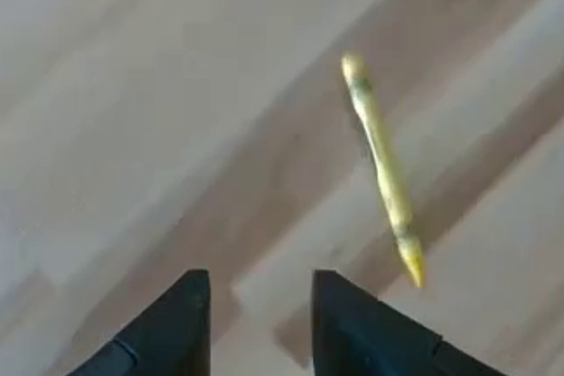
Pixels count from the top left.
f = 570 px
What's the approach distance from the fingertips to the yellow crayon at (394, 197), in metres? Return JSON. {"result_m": 0.116}
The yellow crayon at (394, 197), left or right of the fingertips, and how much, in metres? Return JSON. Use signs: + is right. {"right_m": 0.061}
